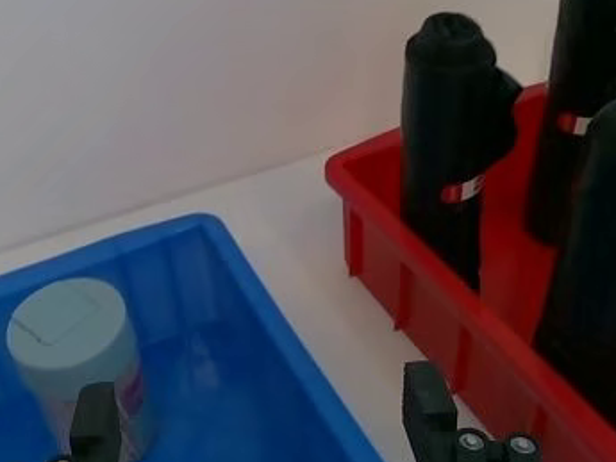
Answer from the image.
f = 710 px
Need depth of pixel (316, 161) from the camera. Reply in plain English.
51.1 cm or so.
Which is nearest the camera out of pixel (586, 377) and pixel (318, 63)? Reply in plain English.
Pixel (586, 377) is closer to the camera.
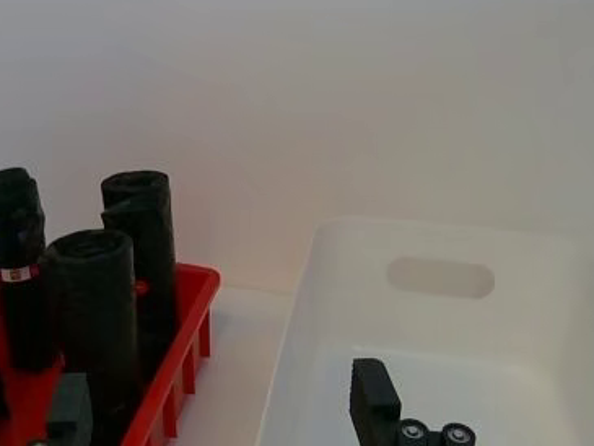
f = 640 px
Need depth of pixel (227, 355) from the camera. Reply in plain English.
53.5 cm or so.
